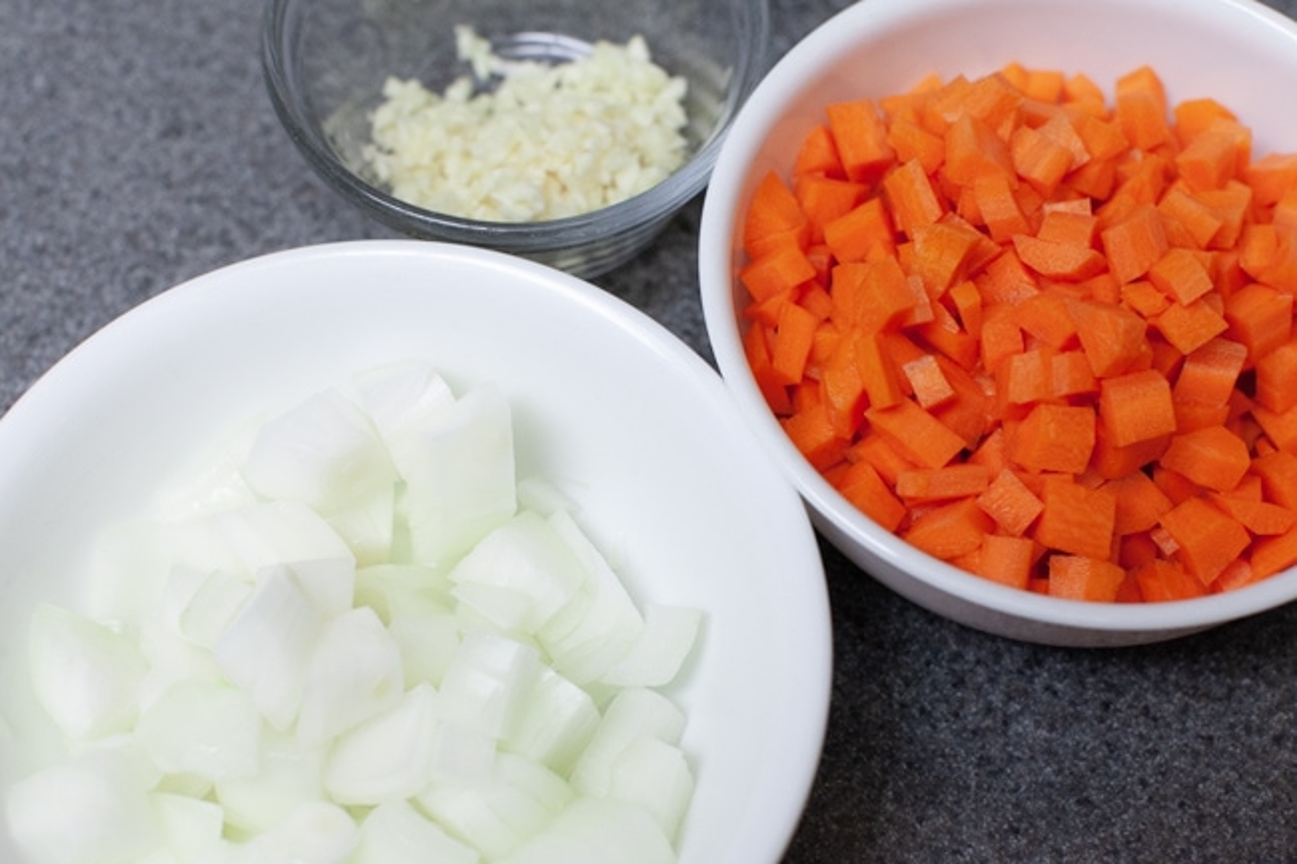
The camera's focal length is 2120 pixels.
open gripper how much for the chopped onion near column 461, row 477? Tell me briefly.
roughly 0.7 inches
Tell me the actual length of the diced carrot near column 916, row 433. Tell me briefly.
About 0.6 inches, I think.
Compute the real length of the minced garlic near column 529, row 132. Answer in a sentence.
I'd guess 2.4 inches.
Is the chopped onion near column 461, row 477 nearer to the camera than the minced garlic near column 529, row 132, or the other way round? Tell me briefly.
Looks like the chopped onion.
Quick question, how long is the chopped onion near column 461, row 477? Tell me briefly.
Estimated 1.1 inches.
